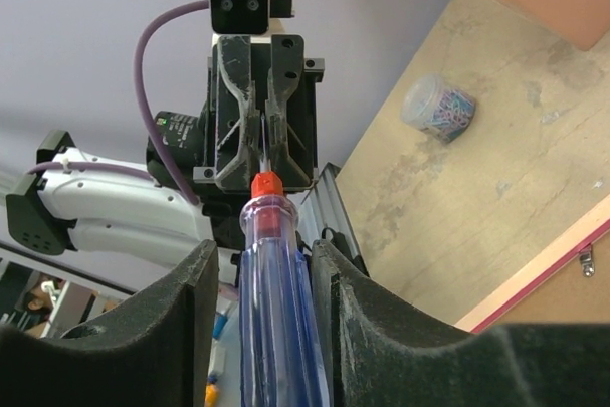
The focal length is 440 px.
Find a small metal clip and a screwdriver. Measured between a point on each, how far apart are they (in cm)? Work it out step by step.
Small metal clip: at (585, 256), depth ≈ 27.5 cm
Screwdriver: at (283, 374), depth ≈ 9.4 cm
Gap in the image plane ≈ 19.8 cm
Depth gap = 27.5 - 9.4 = 18.1 cm
Total distance = sqrt(gap in the image plane^2 + depth gap^2) = sqrt(19.8^2 + 18.1^2) = 26.8 cm
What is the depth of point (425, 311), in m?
0.412
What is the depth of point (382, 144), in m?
0.639
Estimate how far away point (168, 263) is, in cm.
51.1
